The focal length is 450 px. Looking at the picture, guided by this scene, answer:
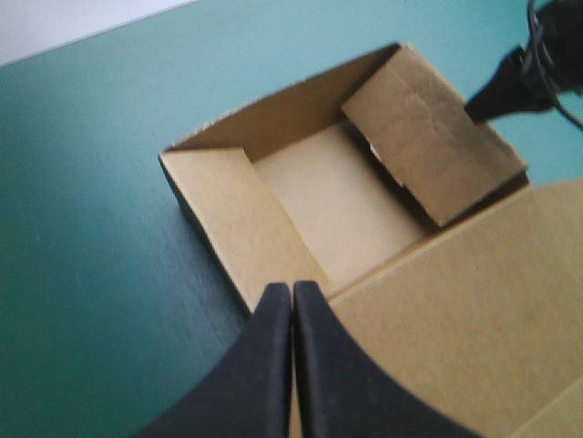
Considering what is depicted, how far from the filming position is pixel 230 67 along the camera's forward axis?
571mm

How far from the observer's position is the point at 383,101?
46.9cm

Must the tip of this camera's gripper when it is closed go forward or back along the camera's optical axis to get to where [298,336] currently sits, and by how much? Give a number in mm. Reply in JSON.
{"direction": "back", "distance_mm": 25}

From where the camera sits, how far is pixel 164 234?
18.76 inches

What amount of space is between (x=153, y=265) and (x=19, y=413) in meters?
0.168

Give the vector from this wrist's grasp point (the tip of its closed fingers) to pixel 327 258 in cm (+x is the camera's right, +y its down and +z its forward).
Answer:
(3.9, 3.3, 34.6)

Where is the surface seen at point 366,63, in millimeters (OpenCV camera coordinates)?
(79, -134, 456)

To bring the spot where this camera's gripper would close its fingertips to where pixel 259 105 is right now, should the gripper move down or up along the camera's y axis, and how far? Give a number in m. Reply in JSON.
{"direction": "up", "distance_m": 0.117}

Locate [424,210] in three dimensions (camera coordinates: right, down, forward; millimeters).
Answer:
(149, 15, 493)

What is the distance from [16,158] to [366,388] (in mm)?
537

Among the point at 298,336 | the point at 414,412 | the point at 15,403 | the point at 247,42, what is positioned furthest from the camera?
the point at 247,42

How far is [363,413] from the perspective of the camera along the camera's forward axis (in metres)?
0.063

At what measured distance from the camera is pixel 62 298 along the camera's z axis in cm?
44.3

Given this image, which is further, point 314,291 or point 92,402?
point 92,402

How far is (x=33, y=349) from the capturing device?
424mm

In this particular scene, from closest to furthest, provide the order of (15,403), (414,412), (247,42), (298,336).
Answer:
(414,412), (298,336), (15,403), (247,42)

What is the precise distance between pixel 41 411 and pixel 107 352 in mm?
71

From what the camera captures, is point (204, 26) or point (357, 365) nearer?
point (357, 365)

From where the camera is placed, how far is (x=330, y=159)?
0.513m

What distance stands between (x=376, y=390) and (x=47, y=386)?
437 mm

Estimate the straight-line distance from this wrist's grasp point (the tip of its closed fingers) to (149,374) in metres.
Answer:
0.352

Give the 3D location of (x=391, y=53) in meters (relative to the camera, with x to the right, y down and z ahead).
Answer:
(0.105, -0.146, 0.460)

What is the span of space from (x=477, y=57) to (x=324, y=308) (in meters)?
0.591

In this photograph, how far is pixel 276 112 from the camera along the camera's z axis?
447 millimetres

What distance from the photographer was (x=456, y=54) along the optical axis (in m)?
0.598

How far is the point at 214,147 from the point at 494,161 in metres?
0.255

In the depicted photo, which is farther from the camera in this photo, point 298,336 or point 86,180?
point 86,180
